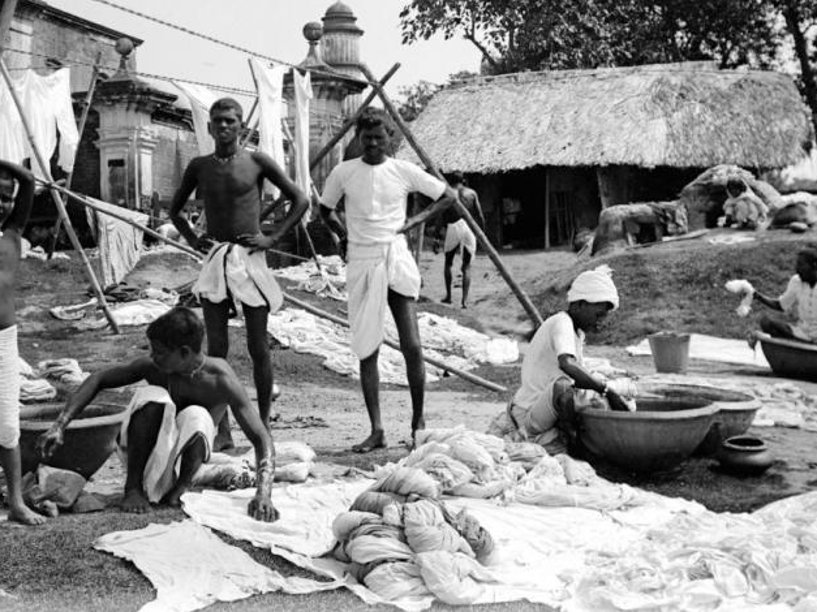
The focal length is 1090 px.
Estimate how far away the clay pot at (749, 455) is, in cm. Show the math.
Edges: (715, 458), (775, 457)
Real span: about 26.7 cm
Span in the image = sqrt((775 - 715)^2 + (458 - 457)^2) = 60 px
Depth = focal length * real span / span in the image = 1090 * 26.7 / 60 = 485.1 cm
